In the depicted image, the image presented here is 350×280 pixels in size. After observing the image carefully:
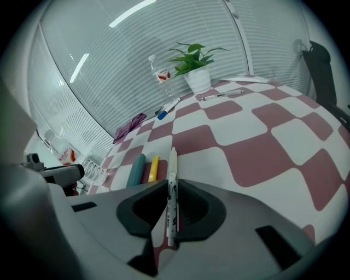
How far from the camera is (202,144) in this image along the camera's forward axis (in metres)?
0.140

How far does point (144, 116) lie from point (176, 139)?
1.013 feet

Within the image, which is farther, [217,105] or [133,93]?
[133,93]

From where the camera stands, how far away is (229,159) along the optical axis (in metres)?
0.100

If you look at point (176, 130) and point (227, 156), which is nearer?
point (227, 156)

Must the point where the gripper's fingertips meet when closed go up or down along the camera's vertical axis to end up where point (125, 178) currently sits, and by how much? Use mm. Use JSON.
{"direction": "down", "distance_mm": 43}

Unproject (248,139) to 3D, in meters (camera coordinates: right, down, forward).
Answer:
(0.115, 0.002, 0.101)

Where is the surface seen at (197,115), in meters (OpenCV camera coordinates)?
(0.062, -0.061, 0.210)

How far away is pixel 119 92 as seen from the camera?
414 millimetres

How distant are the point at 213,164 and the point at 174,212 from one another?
3.46 inches

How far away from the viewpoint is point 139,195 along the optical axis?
0.061 metres

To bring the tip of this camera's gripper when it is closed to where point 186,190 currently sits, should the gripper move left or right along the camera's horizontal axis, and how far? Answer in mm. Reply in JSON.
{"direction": "right", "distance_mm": 21}

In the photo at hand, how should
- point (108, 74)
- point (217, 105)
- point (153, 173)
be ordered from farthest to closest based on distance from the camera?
1. point (108, 74)
2. point (217, 105)
3. point (153, 173)

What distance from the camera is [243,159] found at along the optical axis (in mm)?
90

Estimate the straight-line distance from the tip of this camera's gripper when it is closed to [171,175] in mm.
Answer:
13

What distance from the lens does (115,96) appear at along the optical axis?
1.412 feet

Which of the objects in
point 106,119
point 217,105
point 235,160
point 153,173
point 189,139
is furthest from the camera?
point 106,119

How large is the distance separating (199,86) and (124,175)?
383 mm

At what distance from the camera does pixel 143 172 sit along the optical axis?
15.6cm

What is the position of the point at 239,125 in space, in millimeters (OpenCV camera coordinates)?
(117, -23, 126)

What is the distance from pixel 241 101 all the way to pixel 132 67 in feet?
1.697

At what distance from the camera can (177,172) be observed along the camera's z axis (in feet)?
0.415

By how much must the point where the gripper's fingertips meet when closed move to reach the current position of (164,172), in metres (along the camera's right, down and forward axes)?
(-0.009, 0.005, 0.029)

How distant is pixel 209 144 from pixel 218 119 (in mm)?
70

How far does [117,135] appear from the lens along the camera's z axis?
0.421m

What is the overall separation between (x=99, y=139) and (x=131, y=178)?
33.64 inches

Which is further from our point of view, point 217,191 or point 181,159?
point 181,159
